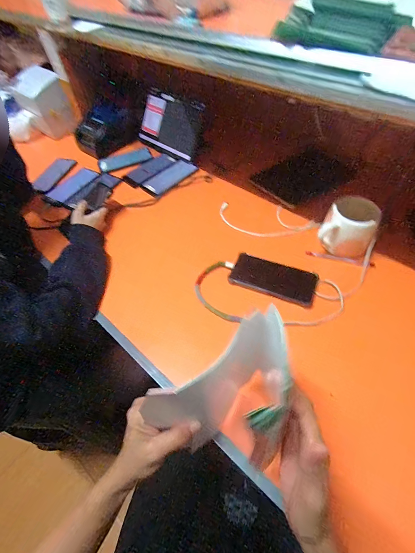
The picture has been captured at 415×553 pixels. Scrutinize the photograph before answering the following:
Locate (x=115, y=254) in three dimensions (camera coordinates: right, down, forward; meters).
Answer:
(-0.221, -0.052, 0.666)

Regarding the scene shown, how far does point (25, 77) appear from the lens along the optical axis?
963 millimetres

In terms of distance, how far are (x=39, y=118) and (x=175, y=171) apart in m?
0.547

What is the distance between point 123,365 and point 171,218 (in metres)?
0.382

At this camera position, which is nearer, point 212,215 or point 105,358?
point 105,358

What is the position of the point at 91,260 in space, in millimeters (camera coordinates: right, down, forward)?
(-267, -36, 634)

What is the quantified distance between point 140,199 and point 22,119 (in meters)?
0.629

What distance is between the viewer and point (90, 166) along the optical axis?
1.171m

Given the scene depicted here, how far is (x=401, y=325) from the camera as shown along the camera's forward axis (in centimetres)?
46.8

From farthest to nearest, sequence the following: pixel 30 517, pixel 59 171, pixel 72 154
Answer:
pixel 72 154 > pixel 59 171 > pixel 30 517

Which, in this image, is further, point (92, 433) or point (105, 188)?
point (105, 188)

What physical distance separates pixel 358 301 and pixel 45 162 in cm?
113.9

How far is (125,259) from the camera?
68.5 centimetres

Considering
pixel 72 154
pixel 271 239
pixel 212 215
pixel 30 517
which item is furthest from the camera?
pixel 72 154

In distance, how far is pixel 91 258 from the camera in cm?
63.6

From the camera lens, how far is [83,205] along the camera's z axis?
24.69 inches

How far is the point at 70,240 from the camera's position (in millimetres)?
608

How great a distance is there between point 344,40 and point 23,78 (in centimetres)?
107.8

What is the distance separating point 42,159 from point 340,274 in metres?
1.090

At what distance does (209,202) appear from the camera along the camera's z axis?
75.5 cm

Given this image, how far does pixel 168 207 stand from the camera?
721 millimetres

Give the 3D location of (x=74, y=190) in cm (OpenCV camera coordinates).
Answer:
(-37.2, -24.1, 77.5)
